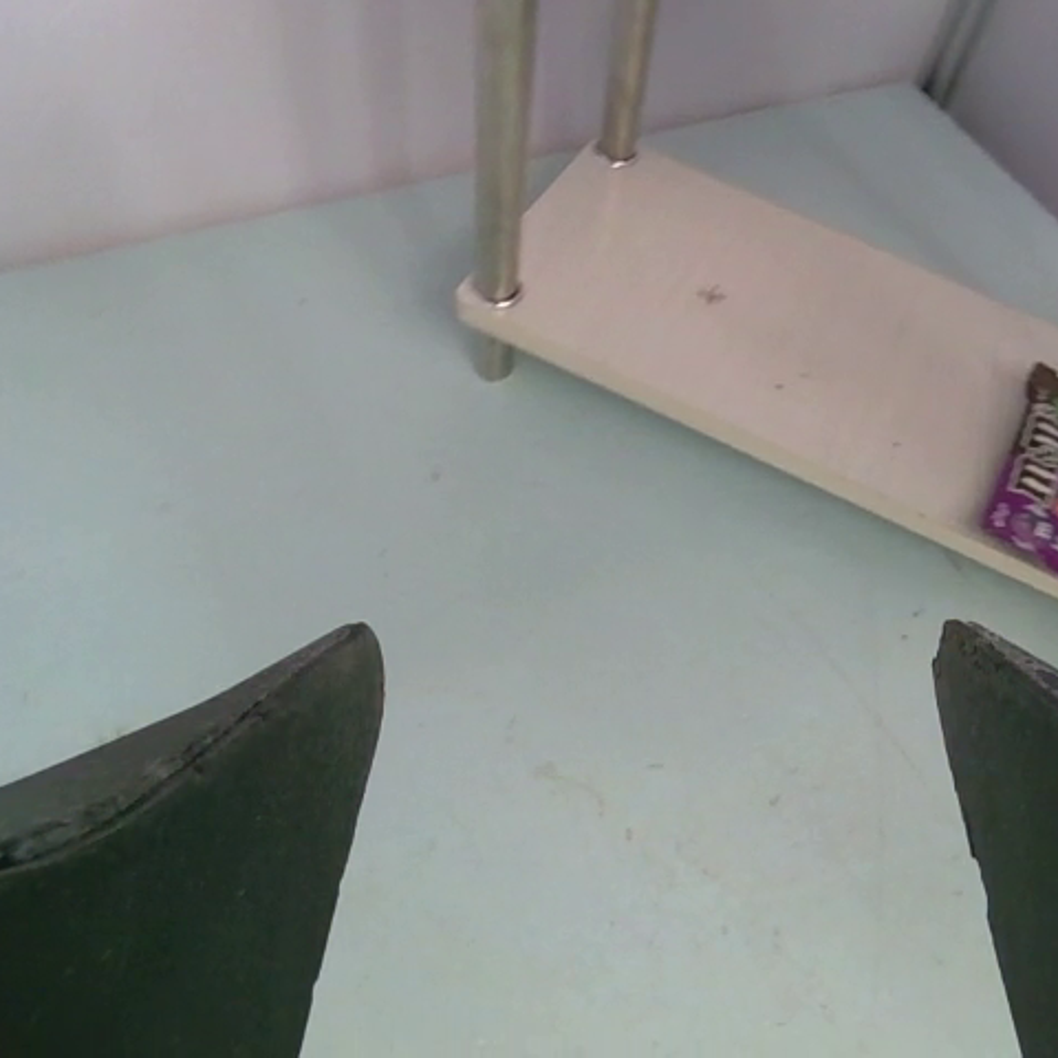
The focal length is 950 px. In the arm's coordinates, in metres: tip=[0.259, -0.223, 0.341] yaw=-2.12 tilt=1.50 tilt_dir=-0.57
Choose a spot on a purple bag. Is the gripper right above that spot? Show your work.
Purple bag: at (1052, 470)
Spot straight below the gripper: (532, 1001)
Offset right in the picture: about 0.265 m
Offset up in the picture: about 0.262 m
Picture right, in the arm's axes = (cos(yaw), sin(yaw)) = (cos(-2.12), sin(-2.12)) = (-0.522, -0.853)
Picture up, in the arm's axes = (-sin(yaw), cos(yaw)) = (0.853, -0.522)
Move = offset right * picture right + offset up * picture up = 0.265 * (-0.522, -0.853) + 0.262 * (0.853, -0.522) = (0.085, -0.363) m
Target = tip + move = (0.259, -0.223) + (0.085, -0.363) = (0.344, -0.586) m
Distance to move = sqrt(0.085^2 + (-0.363)^2) = 0.373 m
Lined up (within 0.02 m)? 0.373 >= 0.02, so no
